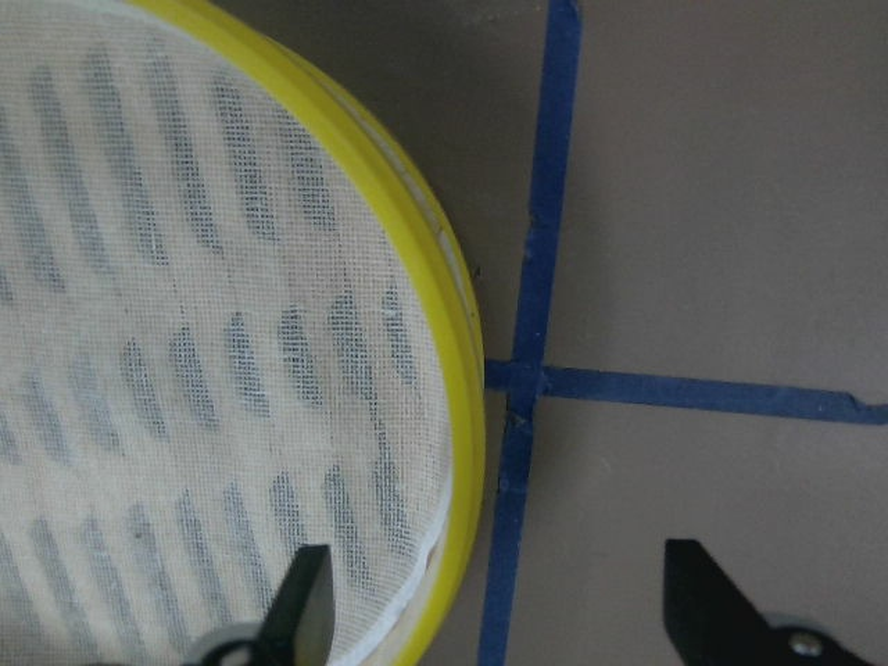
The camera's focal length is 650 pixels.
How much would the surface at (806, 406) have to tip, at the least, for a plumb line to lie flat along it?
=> 90 degrees
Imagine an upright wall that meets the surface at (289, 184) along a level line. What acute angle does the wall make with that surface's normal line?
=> 9 degrees
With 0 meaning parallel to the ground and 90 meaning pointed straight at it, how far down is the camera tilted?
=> 75 degrees
